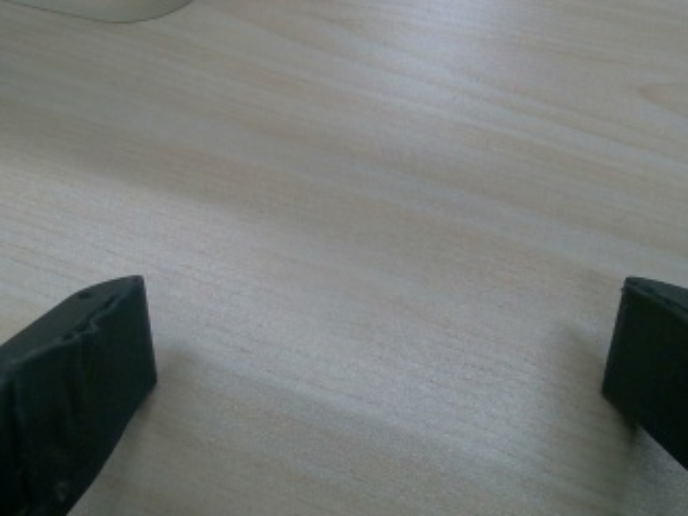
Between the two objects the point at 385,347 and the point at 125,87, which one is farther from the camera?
the point at 125,87

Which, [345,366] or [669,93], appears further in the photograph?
[669,93]

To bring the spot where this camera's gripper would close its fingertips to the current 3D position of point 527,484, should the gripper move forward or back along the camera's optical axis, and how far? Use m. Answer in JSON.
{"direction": "back", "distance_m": 0.020}

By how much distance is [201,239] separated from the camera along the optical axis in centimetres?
11.5

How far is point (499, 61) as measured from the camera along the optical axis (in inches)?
5.66

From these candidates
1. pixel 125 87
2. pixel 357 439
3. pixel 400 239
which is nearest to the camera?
pixel 357 439

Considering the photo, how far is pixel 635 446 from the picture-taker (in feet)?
0.317

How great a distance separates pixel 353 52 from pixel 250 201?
0.200 ft

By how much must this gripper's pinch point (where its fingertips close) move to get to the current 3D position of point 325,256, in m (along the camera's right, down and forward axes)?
(-0.011, -0.007, 0.001)

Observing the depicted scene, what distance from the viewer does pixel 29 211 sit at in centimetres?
11.8

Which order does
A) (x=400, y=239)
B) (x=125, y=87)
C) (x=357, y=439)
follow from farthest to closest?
(x=125, y=87)
(x=400, y=239)
(x=357, y=439)

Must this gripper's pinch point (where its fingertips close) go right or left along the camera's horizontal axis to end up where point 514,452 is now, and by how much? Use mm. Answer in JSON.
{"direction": "right", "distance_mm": 28}

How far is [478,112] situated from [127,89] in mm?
103

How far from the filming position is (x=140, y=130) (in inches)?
5.12

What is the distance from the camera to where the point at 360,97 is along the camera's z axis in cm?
13.6

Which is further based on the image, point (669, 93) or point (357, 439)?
point (669, 93)

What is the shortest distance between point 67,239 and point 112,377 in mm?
60

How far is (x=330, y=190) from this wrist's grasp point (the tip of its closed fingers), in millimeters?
28

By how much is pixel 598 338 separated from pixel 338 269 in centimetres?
6.1

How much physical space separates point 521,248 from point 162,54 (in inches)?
4.73

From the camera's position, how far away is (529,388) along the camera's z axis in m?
0.101

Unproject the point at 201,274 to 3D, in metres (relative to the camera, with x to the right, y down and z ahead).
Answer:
(-0.034, 0.004, 0.111)

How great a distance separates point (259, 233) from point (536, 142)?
80 mm

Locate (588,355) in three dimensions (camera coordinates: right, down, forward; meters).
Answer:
(0.054, 0.022, 0.104)

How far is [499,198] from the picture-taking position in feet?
0.401

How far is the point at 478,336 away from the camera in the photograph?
10.6 cm

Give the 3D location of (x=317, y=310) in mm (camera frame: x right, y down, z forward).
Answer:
(-6, 12, 108)
